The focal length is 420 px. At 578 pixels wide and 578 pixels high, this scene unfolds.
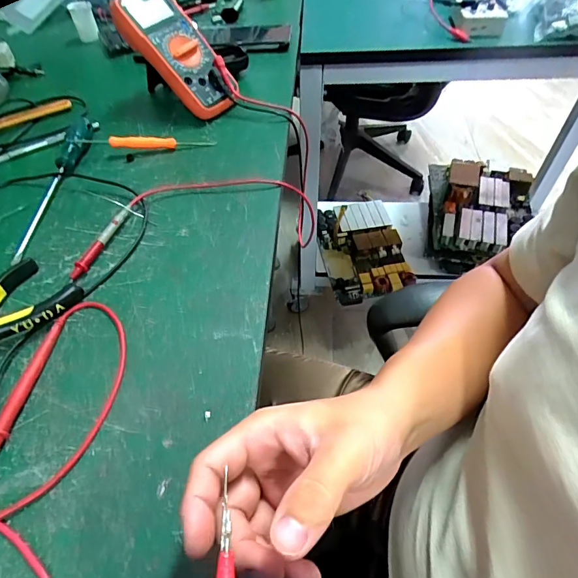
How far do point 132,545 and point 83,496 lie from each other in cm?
4.9

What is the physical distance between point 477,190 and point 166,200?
90.7cm

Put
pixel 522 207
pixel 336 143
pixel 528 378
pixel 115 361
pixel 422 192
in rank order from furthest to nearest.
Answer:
1. pixel 422 192
2. pixel 336 143
3. pixel 522 207
4. pixel 115 361
5. pixel 528 378

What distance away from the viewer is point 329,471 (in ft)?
0.652

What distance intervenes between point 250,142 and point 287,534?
1.493ft

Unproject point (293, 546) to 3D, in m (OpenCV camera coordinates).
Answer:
(0.002, 0.110, 0.173)

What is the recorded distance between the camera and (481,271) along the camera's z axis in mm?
396

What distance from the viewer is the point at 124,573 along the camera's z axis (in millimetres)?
238

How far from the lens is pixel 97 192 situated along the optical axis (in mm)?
473

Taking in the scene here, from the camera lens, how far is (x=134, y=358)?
33.3 cm

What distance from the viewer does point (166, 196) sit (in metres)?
0.460

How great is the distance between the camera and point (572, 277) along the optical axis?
0.797ft

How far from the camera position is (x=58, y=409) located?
30.7 cm

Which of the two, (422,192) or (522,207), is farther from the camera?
(422,192)

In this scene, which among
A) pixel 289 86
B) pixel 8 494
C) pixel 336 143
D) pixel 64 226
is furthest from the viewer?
pixel 336 143

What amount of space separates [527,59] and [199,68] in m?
0.538

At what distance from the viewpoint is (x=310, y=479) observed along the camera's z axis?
7.49 inches

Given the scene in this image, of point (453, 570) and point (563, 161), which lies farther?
point (563, 161)

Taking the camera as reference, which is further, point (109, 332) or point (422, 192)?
point (422, 192)

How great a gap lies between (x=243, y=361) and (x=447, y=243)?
0.849 meters

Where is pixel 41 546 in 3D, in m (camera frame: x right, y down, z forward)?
(-0.155, 0.161, 0.249)

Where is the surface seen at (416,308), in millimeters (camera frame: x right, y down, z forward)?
(149, 23, 493)

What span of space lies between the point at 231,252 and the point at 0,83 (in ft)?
1.670
